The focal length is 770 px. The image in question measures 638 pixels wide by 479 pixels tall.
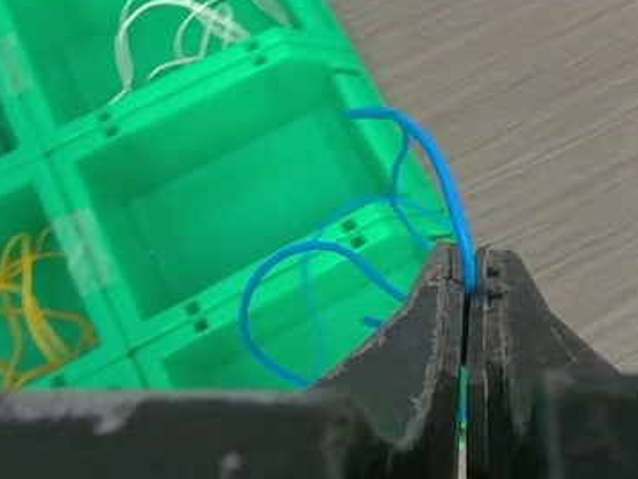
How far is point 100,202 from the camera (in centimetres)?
46.2

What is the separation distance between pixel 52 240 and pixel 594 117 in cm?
34.8

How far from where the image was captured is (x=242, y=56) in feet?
1.491

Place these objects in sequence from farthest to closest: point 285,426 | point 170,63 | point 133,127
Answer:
point 170,63 → point 133,127 → point 285,426

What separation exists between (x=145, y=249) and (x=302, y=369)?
0.122 m

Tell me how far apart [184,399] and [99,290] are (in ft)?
1.337

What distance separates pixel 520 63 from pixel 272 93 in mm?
170

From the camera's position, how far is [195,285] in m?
0.506

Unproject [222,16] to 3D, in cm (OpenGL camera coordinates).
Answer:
(-6.4, 15.3, -54.3)

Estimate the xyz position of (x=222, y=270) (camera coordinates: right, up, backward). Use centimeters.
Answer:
(-5.6, -1.8, -50.5)

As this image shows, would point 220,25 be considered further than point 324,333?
Yes

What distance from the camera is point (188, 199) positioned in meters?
0.521

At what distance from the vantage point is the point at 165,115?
0.455m

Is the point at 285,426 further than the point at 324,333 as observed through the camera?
No

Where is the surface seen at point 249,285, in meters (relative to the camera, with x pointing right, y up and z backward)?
(-0.032, -0.022, -0.402)

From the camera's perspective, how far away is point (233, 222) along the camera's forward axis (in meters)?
0.513

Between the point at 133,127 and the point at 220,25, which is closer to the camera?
the point at 133,127

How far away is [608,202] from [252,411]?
481 millimetres

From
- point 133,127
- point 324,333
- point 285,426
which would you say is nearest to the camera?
point 285,426

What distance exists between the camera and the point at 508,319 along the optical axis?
10.1cm

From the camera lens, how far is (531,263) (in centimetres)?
47.6

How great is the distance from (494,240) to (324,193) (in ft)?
0.371

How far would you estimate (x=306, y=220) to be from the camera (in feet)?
1.657
